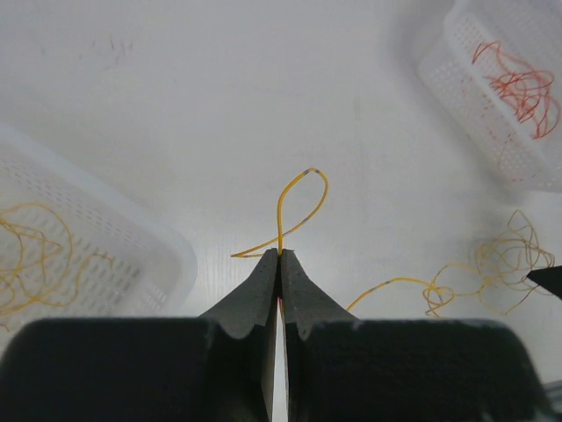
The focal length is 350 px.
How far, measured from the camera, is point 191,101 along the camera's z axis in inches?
16.70

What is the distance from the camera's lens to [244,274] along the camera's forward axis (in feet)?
1.373

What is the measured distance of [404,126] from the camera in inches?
20.52

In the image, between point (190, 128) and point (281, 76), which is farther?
point (281, 76)

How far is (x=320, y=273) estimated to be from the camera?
44.7 cm

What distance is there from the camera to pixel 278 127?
0.456 m

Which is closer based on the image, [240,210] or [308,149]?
[240,210]

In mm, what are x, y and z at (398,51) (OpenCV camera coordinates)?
(204, -271, 538)

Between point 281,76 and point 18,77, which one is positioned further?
point 281,76

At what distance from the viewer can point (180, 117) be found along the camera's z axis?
41.8cm

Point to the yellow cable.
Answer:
[303,198]

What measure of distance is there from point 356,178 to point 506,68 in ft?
1.278

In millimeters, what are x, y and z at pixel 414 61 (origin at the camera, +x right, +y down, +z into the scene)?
(235, -258, 545)

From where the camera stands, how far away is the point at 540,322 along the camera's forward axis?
1.815 feet

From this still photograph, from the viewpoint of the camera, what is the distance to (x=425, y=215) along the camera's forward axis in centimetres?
50.9

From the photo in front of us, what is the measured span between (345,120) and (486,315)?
0.375 m

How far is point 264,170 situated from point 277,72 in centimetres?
14.2

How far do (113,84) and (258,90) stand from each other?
17.6cm
